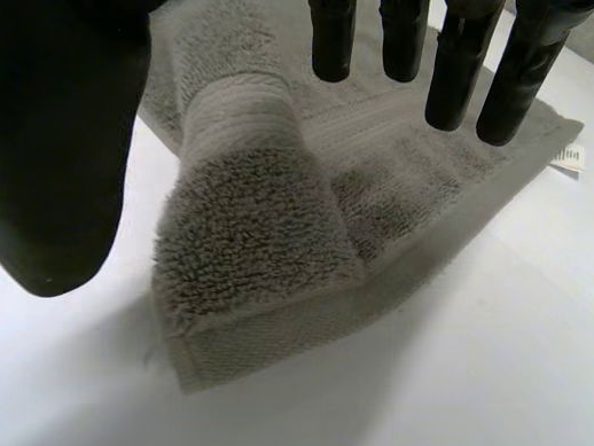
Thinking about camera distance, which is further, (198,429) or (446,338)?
(446,338)

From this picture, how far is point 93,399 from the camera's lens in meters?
0.14

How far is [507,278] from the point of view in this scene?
0.22 metres

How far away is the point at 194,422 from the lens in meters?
0.14

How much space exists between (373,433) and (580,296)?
0.15 m

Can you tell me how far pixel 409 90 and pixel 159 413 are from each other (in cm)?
27.1

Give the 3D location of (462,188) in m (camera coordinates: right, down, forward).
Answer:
(0.098, -0.020, 0.263)

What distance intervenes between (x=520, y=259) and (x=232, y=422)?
0.17 m

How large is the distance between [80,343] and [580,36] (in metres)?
0.73

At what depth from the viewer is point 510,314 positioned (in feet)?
0.66

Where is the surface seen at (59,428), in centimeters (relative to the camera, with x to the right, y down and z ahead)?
(-7.1, 6.1, 13.5)

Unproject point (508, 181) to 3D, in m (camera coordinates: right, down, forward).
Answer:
(0.136, -0.026, 0.284)

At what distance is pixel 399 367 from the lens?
17.0cm

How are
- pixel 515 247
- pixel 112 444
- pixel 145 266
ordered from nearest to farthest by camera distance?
pixel 112 444
pixel 145 266
pixel 515 247

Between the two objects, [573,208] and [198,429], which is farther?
[573,208]

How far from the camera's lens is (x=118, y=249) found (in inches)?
6.96

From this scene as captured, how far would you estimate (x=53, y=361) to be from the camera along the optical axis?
146mm

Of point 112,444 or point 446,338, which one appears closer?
point 112,444

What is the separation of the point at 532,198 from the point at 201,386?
233mm

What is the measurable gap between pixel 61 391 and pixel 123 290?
39 millimetres

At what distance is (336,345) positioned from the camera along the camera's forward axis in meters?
0.17

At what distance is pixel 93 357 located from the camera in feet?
0.49

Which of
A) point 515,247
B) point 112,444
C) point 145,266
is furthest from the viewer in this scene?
point 515,247
